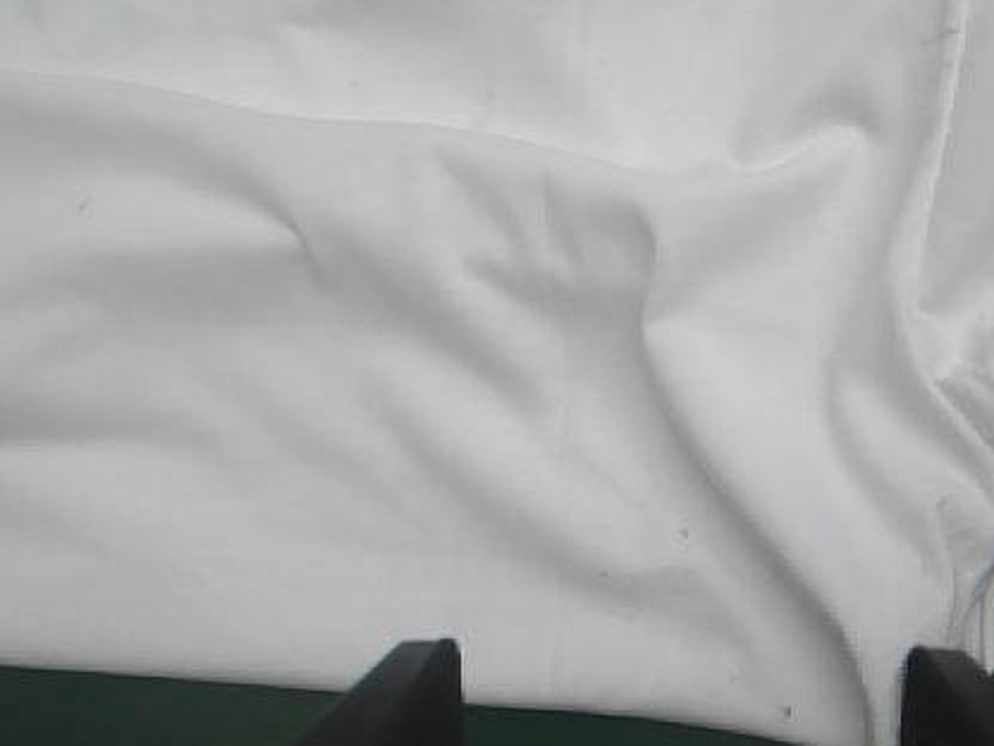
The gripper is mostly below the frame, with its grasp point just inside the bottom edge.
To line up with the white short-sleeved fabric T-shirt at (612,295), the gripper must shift left.
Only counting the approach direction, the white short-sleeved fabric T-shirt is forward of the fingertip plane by 232 mm.
